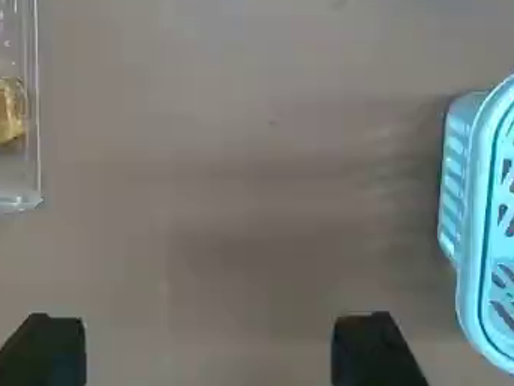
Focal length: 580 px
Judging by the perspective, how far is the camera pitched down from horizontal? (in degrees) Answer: 76 deg.
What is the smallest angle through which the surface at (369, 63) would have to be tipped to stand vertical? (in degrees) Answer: 90 deg.
